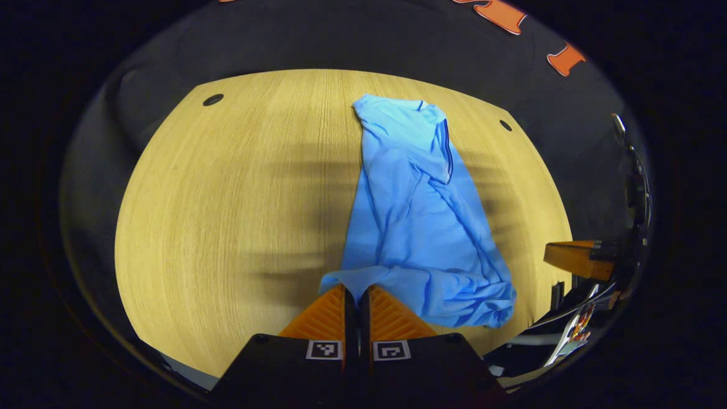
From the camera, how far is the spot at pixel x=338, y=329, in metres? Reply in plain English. Its depth is about 0.082 metres.
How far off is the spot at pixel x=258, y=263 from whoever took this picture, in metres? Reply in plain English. It's 0.195 metres away.
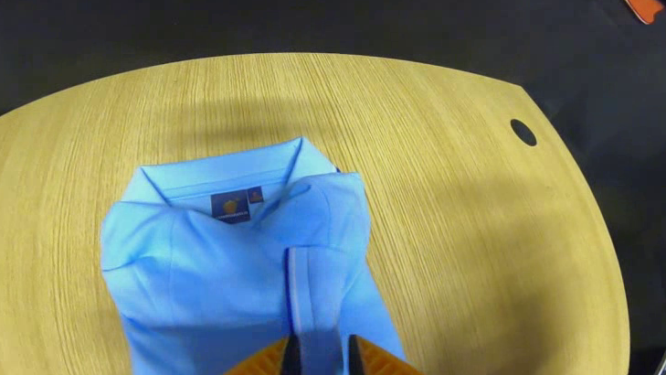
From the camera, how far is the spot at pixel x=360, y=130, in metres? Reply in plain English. Its depth is about 0.284 metres.
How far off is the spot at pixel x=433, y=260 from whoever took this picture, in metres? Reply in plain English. It's 0.226 metres away.
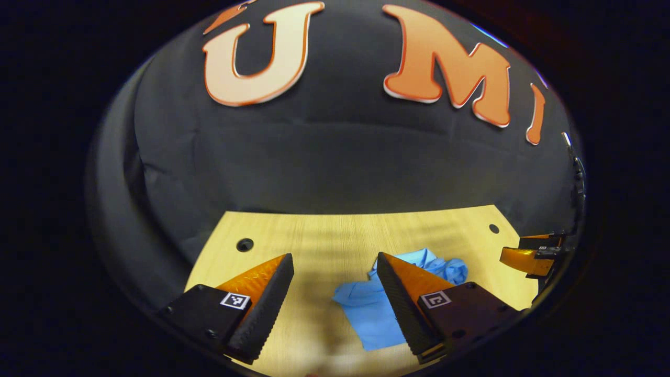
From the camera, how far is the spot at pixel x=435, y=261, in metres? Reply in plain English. Its depth is about 0.346 metres.
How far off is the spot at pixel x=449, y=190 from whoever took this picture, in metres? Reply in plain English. It's 0.434 metres away.
